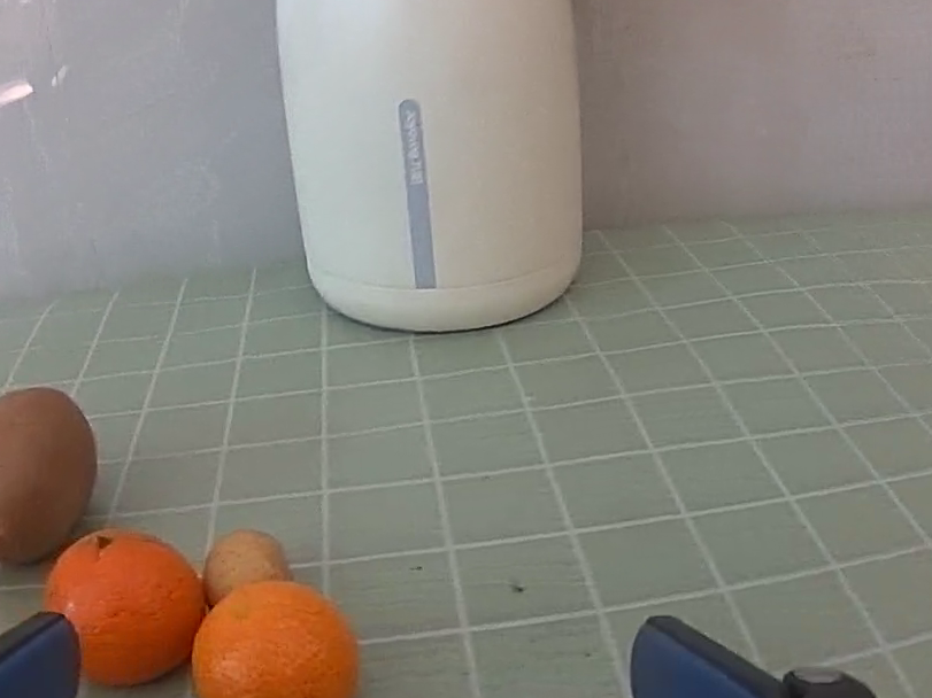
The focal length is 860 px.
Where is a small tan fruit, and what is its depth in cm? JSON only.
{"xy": [247, 560], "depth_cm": 21.4}
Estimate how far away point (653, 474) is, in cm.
25.8
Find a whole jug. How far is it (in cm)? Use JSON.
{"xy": [437, 32], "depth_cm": 28.8}
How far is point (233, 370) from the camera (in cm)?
34.9
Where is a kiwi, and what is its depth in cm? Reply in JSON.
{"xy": [23, 491], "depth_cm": 23.6}
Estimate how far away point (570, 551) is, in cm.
23.5
